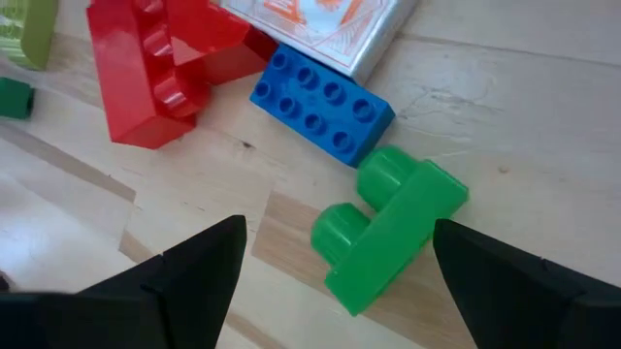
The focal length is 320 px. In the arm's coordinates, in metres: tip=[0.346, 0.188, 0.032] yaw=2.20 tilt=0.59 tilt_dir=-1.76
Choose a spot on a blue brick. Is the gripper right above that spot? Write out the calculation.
Blue brick: at (323, 104)
Going straight down, the gripper lands at: (359, 224)
Error right in the picture ≈ -0.018 m
Error up in the picture ≈ 0.054 m
Picture right, in the arm's axes = (cos(yaw), sin(yaw)) = (cos(2.20), sin(2.20)) = (-0.589, 0.808)
Picture up, in the arm's axes = (-sin(yaw), cos(yaw)) = (-0.808, -0.589)
Move = error right * picture right + error up * picture up = -0.018 * (-0.589, 0.808) + 0.054 * (-0.808, -0.589) = (-0.033, -0.046) m
Target = tip + move = (0.346, 0.188) + (-0.033, -0.046) = (0.313, 0.142) m
Distance to move = sqrt((-0.033)^2 + (-0.046)^2) = 0.057 m
Lined up (within 0.02 m)? 0.057 >= 0.02, so no
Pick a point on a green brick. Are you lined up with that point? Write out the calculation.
Green brick: at (390, 235)
Going straight down, the gripper lands at: (359, 224)
Error right in the picture ≈ 0.014 m
Error up in the picture ≈ -0.003 m
Picture right, in the arm's axes = (cos(yaw), sin(yaw)) = (cos(2.20), sin(2.20)) = (-0.589, 0.808)
Picture up, in the arm's axes = (-sin(yaw), cos(yaw)) = (-0.808, -0.589)
Move = error right * picture right + error up * picture up = 0.014 * (-0.589, 0.808) + (-0.003) * (-0.808, -0.589) = (-0.006, 0.013) m
Target = tip + move = (0.346, 0.188) + (-0.006, 0.013) = (0.340, 0.201) m
Distance to move = sqrt((-0.006)^2 + 0.013^2) = 0.014 m
Lined up (within 0.02 m)? 0.014 < 0.02, so yes
